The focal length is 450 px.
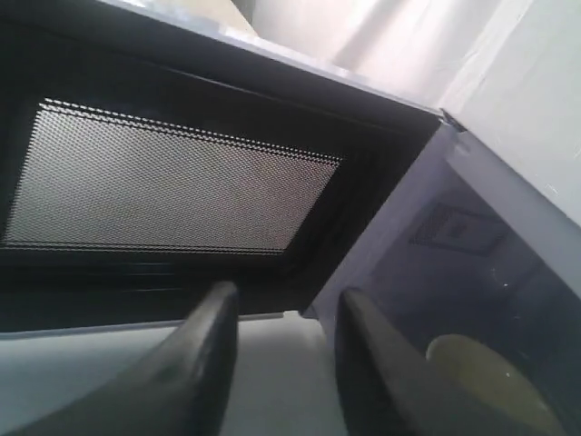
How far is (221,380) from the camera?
9.2 centimetres

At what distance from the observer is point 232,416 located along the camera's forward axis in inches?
14.23

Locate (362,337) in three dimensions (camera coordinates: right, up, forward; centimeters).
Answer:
(1.5, -2.8, 9.0)

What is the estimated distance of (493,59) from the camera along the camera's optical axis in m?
0.841

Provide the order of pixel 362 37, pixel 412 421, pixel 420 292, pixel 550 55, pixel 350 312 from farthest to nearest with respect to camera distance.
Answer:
pixel 362 37, pixel 550 55, pixel 420 292, pixel 350 312, pixel 412 421

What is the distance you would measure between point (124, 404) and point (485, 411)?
0.172ft

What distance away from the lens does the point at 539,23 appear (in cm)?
78.0

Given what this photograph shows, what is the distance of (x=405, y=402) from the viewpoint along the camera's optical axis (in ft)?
0.225

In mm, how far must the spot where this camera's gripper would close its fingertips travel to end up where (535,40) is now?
843

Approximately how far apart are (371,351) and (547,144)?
2.530 feet

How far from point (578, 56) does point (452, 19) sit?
293 millimetres

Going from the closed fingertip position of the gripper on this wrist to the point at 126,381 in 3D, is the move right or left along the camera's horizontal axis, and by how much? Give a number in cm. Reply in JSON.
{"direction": "left", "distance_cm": 2.5}

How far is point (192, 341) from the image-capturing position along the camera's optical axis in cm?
8.5

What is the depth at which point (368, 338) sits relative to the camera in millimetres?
89

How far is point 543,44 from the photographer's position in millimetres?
767

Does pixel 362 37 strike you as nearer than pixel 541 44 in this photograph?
No

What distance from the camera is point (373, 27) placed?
1.145 meters

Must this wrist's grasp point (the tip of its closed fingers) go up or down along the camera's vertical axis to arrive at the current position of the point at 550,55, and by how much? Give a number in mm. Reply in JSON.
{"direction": "up", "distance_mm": 272}

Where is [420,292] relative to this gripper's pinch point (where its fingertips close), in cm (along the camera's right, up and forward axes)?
(10.3, -4.0, 23.0)

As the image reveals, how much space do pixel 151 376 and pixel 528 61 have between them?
0.876 m

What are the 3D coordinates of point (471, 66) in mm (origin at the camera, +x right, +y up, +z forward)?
(355, 260, 878)

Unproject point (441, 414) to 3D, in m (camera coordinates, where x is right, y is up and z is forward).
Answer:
(0.022, -0.031, 0.066)

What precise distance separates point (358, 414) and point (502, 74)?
86.4cm

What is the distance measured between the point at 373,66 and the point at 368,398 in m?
1.116

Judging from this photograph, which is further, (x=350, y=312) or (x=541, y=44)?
(x=541, y=44)

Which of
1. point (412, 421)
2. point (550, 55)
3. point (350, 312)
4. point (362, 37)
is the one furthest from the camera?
point (362, 37)
